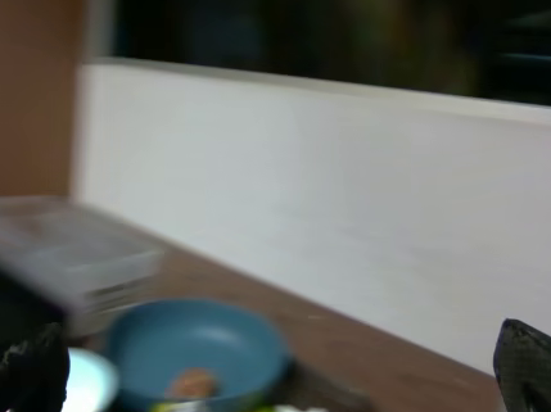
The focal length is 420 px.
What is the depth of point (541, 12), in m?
0.594
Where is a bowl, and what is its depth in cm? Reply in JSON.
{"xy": [175, 335], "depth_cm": 52.1}
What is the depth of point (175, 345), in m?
0.512
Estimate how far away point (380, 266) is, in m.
0.655
